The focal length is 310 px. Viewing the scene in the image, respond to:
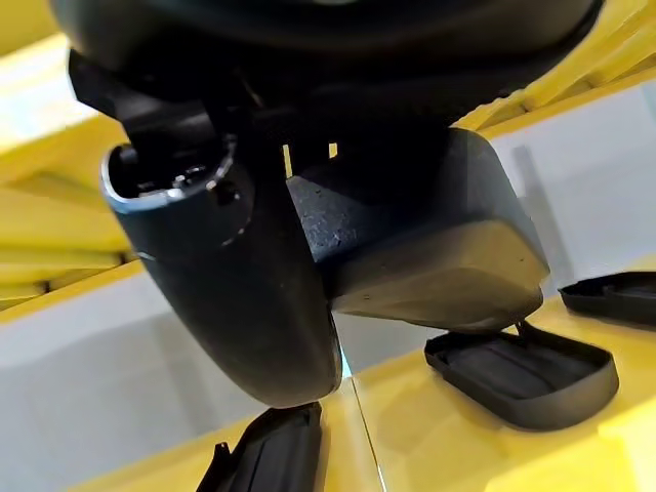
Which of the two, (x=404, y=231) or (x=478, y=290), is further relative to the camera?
(x=478, y=290)

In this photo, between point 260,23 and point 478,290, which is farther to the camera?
point 478,290

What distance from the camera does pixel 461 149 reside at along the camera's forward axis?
88mm

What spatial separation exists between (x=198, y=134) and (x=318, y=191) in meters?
0.05

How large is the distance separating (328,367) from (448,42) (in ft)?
0.27

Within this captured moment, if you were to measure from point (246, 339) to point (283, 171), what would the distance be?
0.04m

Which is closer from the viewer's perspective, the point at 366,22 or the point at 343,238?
the point at 366,22

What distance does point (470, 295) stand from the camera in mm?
119

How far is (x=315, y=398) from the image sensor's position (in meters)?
0.10

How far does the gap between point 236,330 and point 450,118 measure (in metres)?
0.07

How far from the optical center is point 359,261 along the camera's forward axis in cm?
8.4

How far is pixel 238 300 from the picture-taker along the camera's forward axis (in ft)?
0.23

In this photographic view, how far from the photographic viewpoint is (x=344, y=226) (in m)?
0.09

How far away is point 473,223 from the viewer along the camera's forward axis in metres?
0.08

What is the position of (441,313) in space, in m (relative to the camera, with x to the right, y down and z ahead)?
(0.046, 0.023, 0.125)

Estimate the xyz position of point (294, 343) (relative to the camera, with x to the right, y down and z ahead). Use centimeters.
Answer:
(-0.9, 2.3, 8.2)

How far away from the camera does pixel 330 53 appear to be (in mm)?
53

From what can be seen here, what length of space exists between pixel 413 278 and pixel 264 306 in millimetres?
43

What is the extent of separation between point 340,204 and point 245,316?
44 millimetres

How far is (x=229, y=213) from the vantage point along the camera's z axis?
6.2 centimetres

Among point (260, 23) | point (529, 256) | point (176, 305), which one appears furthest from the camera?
point (529, 256)

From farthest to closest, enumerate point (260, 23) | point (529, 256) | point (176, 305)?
point (529, 256) → point (176, 305) → point (260, 23)

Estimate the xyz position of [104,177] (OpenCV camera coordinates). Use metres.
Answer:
(-0.044, -0.016, 0.061)
